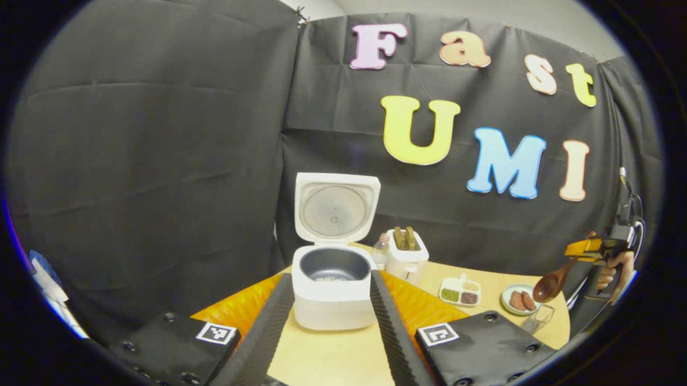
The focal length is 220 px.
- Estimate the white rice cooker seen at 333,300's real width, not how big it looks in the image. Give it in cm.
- I'd say 24.5 centimeters.
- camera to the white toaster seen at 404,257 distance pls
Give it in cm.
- 66.6 centimeters or so.
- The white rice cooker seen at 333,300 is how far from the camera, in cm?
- That's 43.8 centimeters.
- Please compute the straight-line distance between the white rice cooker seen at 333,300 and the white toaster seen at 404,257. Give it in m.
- roughly 0.332 meters
